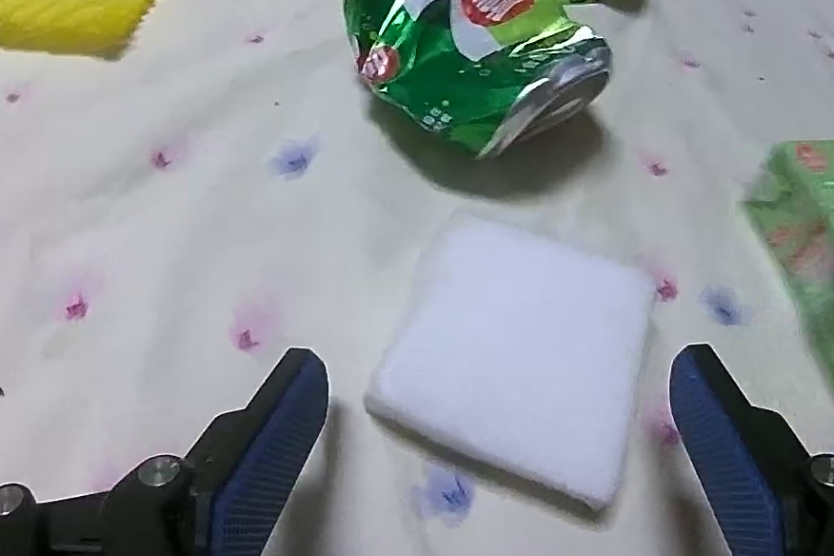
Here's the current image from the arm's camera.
[request] Hooking the green milk carton at pixel 825,233 and towing it leftward across the picture would take it which way, away from the centre or toward the centre?
[reply] toward the centre
[request] Suppose I mirror this picture across its horizontal axis. Would the green milk carton at pixel 825,233 then appear on the left or right?
[reply] right
